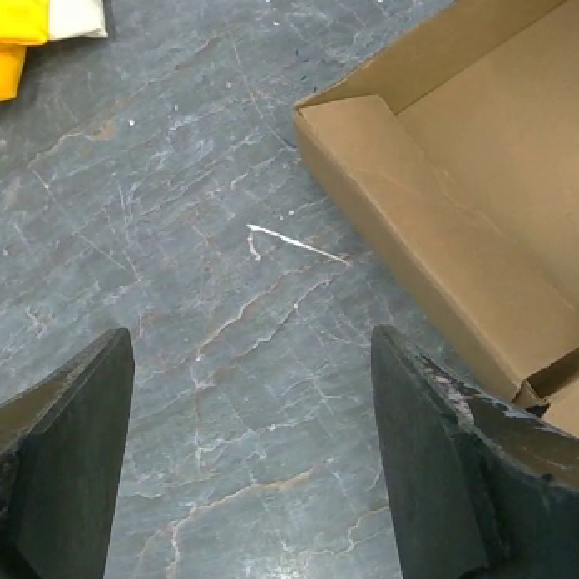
lateral correction for the box at (551, 158): Right.
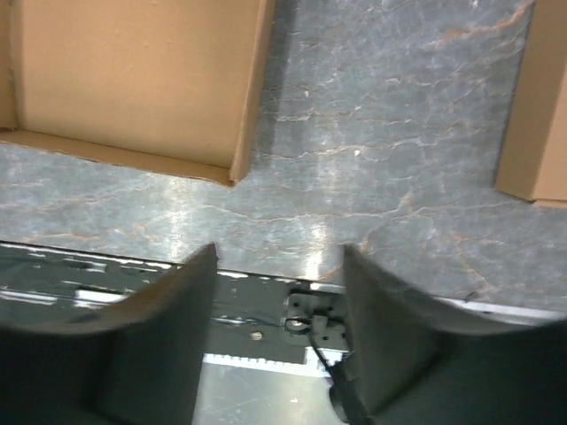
lateral correction for the box at (532, 168): Right.
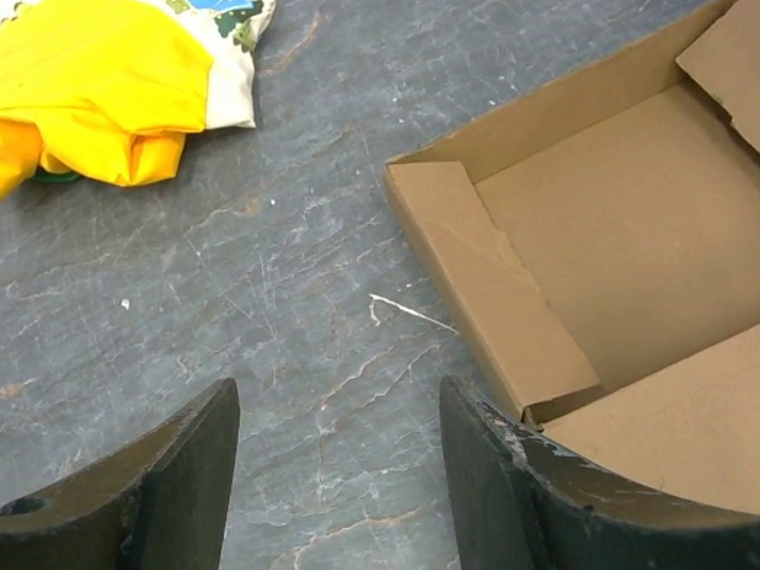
lateral correction for the box at (600, 230): Right.
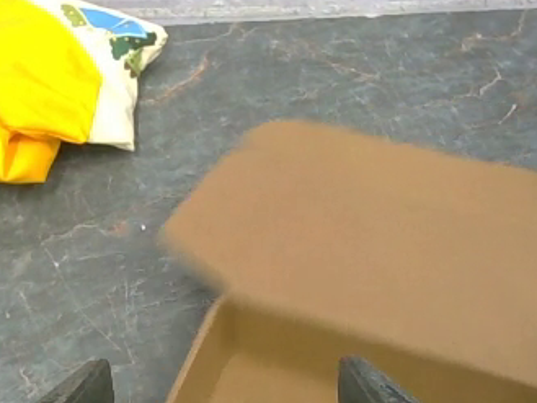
lateral correction for the box at (487, 284): Right.
